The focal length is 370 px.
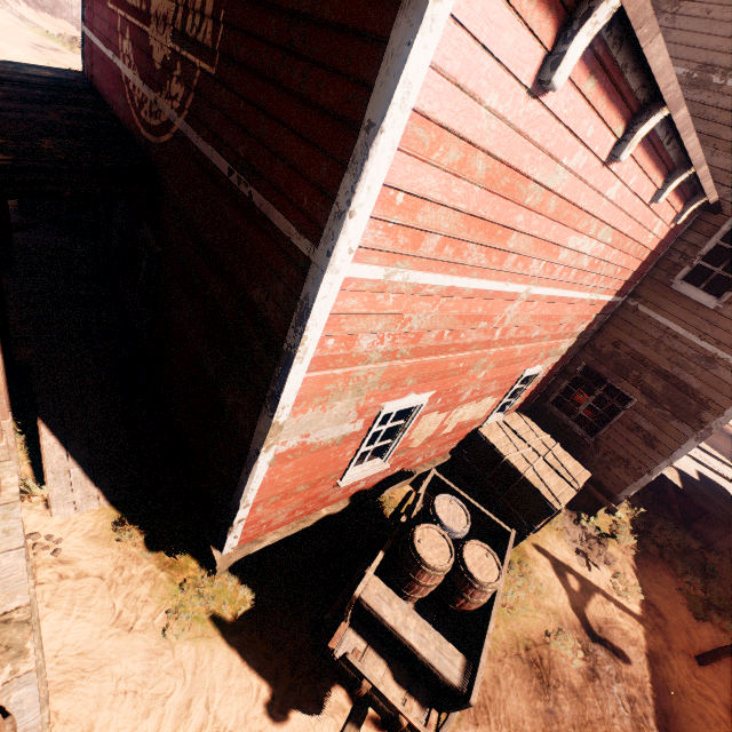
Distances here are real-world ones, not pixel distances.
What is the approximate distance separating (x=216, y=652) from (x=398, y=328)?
4700 millimetres

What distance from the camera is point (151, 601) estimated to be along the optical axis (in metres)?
4.78

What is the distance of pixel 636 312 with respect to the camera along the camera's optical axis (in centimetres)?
823

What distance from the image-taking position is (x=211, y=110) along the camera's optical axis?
366 cm

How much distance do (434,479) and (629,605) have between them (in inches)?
228

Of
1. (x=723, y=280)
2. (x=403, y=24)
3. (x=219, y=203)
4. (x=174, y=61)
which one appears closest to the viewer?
(x=403, y=24)

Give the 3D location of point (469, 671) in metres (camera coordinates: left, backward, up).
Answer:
(-1.19, -4.20, -3.51)

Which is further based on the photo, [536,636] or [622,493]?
[622,493]

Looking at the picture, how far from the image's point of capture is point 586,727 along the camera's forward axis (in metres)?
5.70

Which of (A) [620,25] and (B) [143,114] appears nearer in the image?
(A) [620,25]

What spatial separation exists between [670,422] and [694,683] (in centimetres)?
501

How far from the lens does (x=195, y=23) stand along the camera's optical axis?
373cm

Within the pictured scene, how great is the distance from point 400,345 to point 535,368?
4846 mm

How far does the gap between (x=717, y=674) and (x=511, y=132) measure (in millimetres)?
11190

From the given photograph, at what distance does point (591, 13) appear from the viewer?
226 centimetres

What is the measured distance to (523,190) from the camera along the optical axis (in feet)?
10.7

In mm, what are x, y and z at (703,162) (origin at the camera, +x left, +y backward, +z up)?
(-4343, -4703, 2609)

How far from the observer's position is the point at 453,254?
3283 mm

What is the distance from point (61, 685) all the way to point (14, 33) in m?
29.8

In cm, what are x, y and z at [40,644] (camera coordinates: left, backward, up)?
(243, -274, -208)

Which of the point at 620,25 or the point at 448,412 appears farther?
the point at 448,412

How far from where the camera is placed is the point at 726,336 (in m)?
7.23

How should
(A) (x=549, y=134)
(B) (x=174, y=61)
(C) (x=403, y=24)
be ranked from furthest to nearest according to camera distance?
(B) (x=174, y=61), (A) (x=549, y=134), (C) (x=403, y=24)
